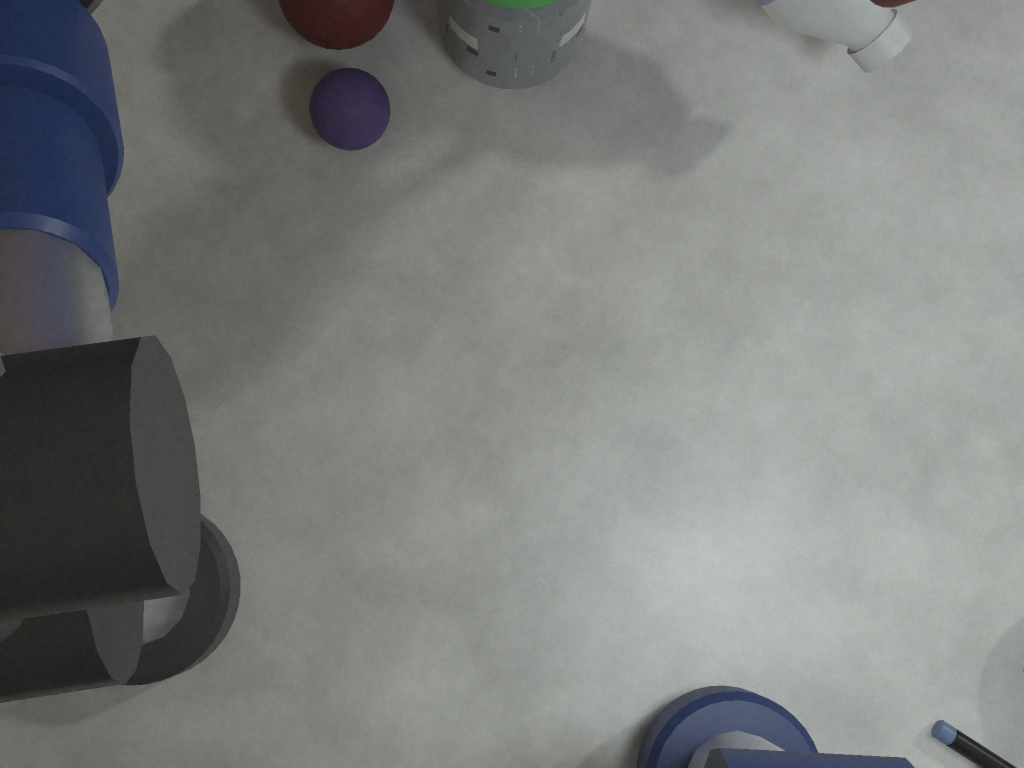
Query: Estimate the distance between the camera and the ball near column 349, row 109. Measure in millimeters. A rough figure will do.
Result: about 583 millimeters
Query: Give me the direct distance from the ball near column 349, row 109 to pixel column 813, row 748. Measure in millimeters. A rough figure will do.
Result: about 393 millimeters
Query: What's the depth of pixel column 358, row 329 in this frame, in millimeters? A rough figure will do.
Result: about 607 millimeters
Query: What's the z-distance of pixel column 522, row 33 from the camera, in millimeters? A rough figure will do.
Result: about 560 millimeters
Query: What's the range from the camera to pixel column 1016, row 228, in millimeters? A rough figure will do.
Result: about 633 millimeters
Query: How far back from the lens is pixel column 813, row 748, in millimeters? A rough figure will do.
Result: about 551 millimeters
Query: From where this photo was taken, how far away is pixel column 27, row 641, in millimeters? A rough figure will do.
Result: about 362 millimeters
Query: What's the depth to pixel column 189, row 71, in millimeters? A rough figure will do.
Result: about 625 millimeters
